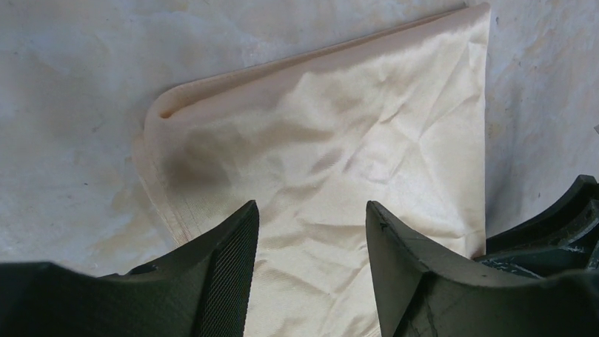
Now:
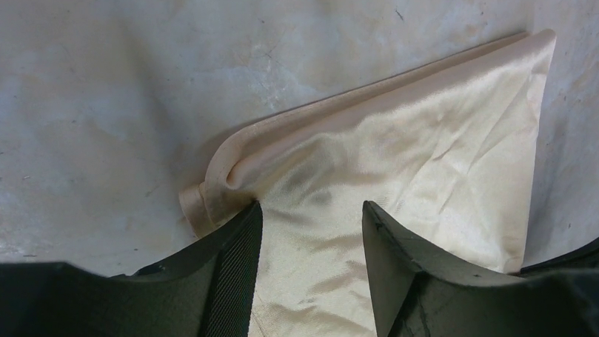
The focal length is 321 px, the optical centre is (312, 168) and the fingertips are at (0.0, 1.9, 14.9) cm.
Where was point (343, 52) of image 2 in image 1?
[281, 3]
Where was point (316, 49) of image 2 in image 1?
out of view
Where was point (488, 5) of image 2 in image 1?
out of view
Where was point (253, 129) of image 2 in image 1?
[196, 85]
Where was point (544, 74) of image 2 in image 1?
[484, 44]
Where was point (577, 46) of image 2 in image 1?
[527, 12]
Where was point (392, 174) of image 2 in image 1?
[339, 132]
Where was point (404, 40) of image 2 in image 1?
out of view
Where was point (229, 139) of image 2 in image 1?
[172, 90]
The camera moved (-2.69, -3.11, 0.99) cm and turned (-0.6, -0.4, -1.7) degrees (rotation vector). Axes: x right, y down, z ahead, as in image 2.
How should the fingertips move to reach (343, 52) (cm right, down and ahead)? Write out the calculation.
Same point in image 1: (281, 3)
Lens distortion: small
Without the rotation = (281, 3) rotated by (0.6, 0.4, 1.7) degrees = (288, -2)
Shift in x = 288 - 343 = -55 px
Pixels from centre = 288 - 312 = -24 px
Depth = (focal length * move right - pixels from centre * move ahead) / shift = (321 * (-2.69) - (-24) * 0.99) / (-55) = (-863.49 - (-23.76)) / (-55) = -839.73 / (-55) = 15.3 cm
Right of the camera = (x - centre x) * depth / focal length = (343 - 312) * 15.3 / 321 = 1.5 cm
Down from the camera = (y - centre y) * depth / focal length = (52 - 168) * 15.3 / 321 = -5.5 cm
Offset = (right, down, depth) - fingertips = (1.5, -5.5, 15.3) - (0.0, 1.9, 14.9) = (1.5, -7.4, 0.4) cm
Between the fingers? no
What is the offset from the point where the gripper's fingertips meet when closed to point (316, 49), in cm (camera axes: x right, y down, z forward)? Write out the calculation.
Same point in image 1: out of view, so can't triangulate
Depth: about 14.4 cm
Right of the camera = (x - centre x) * depth / focal length = (316 - 312) * 14.4 / 321 = 0.2 cm
Down from the camera = (y - centre y) * depth / focal length = (49 - 168) * 14.4 / 321 = -5.3 cm
Offset = (right, down, depth) - fingertips = (0.2, -5.3, 14.4) - (0.0, 1.9, 14.9) = (0.2, -7.2, -0.5) cm
Between the fingers? no
